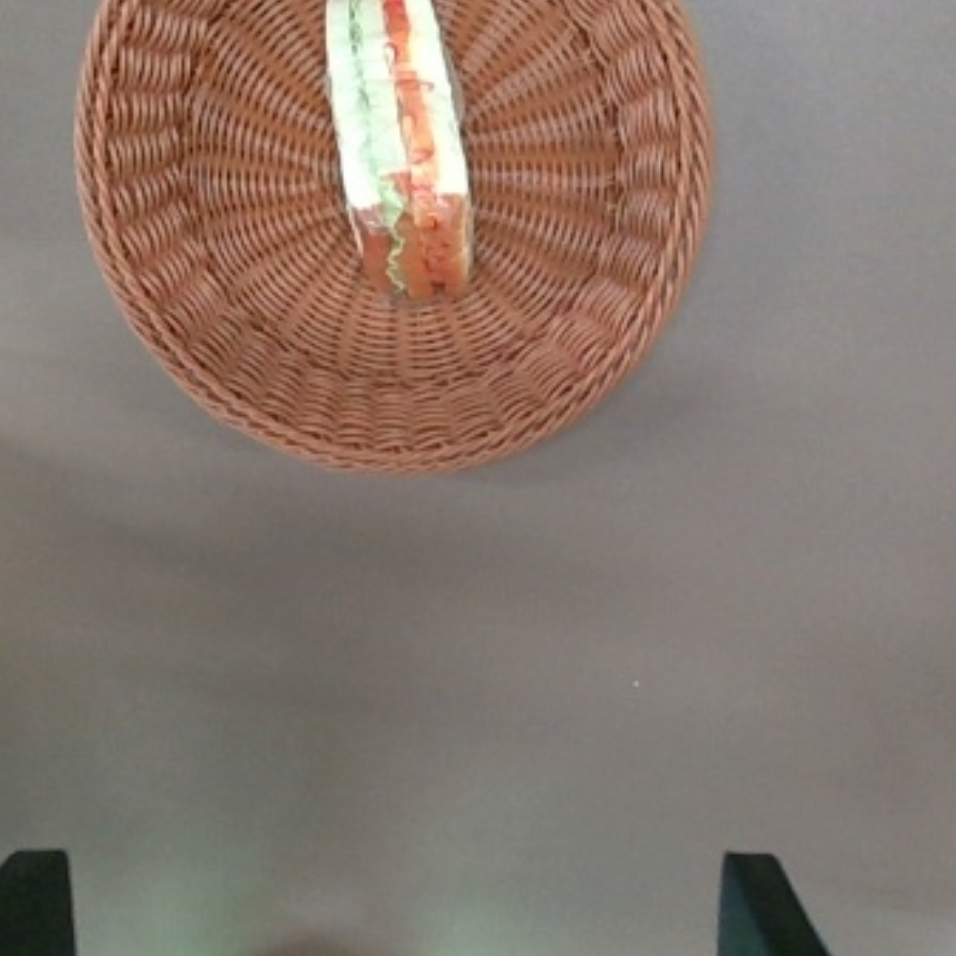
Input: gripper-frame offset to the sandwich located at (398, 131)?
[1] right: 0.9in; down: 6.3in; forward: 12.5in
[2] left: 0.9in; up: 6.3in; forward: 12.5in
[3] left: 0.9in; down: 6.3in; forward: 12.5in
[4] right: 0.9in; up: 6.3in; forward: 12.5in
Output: [2] left: 0.9in; up: 6.3in; forward: 12.5in
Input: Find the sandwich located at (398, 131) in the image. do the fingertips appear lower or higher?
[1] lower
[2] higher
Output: [1] lower
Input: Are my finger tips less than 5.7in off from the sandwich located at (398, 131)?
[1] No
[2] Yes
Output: [1] No
